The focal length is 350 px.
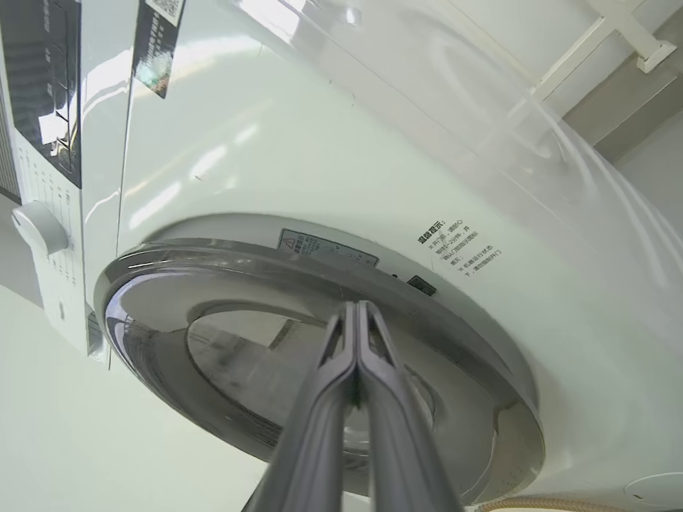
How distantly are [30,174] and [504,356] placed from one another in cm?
40.8

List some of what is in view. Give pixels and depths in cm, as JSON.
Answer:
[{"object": "control knob", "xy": [39, 227], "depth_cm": 30.6}]

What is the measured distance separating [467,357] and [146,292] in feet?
0.705

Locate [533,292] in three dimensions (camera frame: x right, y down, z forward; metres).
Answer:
(0.105, 0.020, 0.190)

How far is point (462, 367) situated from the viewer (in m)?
0.196

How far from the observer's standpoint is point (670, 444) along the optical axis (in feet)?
0.878

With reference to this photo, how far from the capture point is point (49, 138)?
10.25 inches

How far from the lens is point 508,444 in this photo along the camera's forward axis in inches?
9.41

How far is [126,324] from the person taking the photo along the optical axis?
0.937 feet

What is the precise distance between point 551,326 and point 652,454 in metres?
0.205

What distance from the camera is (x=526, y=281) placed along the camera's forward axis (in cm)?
18.7

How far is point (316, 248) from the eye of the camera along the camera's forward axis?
7.97 inches

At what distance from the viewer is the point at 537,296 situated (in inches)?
7.51

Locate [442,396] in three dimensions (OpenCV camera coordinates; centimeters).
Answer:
(6.5, 9.1, 22.5)

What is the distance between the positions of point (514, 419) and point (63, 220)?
1.323 ft
